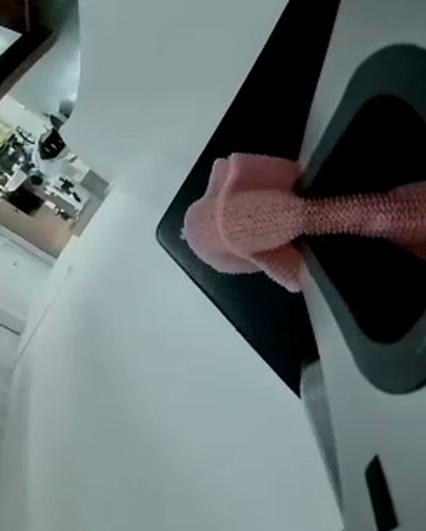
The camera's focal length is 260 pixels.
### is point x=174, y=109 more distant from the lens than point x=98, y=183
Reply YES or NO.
NO

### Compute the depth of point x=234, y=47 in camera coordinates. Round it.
19cm

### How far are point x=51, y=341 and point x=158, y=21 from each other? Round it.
200cm

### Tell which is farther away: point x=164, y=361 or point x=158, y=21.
point x=164, y=361

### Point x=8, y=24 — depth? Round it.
77cm

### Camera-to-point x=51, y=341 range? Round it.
165cm

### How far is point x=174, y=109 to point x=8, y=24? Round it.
155cm

